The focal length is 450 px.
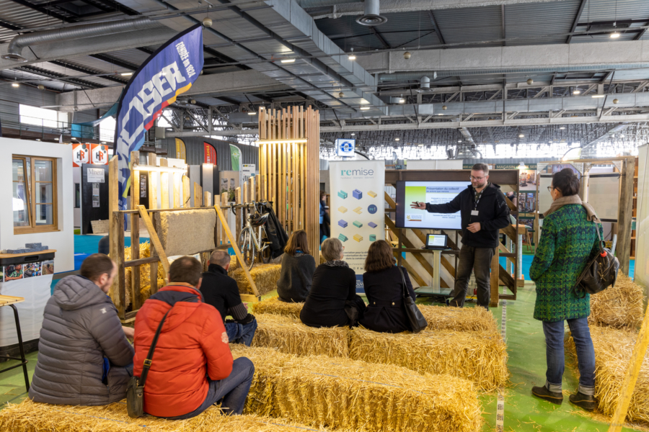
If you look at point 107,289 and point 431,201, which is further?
point 431,201

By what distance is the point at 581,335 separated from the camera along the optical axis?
126 inches

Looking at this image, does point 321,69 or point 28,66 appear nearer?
point 321,69

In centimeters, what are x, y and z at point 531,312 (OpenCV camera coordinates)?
(266, 124, 573)

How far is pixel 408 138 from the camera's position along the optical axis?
78.0ft

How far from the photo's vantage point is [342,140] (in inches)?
568

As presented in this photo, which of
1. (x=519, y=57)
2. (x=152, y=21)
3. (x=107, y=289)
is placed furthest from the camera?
(x=519, y=57)

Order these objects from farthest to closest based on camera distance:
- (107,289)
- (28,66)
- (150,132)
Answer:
(150,132) > (28,66) > (107,289)

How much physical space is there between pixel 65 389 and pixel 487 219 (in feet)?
13.8

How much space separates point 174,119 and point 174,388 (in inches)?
738

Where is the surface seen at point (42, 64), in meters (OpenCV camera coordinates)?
(-8.01, -4.32, 12.70)

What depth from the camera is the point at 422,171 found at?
6.28 m

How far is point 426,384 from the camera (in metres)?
2.59

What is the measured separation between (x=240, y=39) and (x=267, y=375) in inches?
244

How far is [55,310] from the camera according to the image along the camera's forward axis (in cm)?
229

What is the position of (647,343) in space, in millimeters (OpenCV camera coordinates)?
(1552, 614, 2143)

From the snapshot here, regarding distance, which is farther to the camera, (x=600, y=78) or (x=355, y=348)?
(x=600, y=78)

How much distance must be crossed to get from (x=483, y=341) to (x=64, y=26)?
29.7ft

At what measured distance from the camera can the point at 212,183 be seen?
1416 centimetres

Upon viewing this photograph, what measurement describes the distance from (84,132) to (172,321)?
1734 centimetres

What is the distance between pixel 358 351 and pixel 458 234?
337 cm

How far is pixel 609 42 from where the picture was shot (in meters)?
8.97

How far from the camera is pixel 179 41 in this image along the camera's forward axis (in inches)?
166
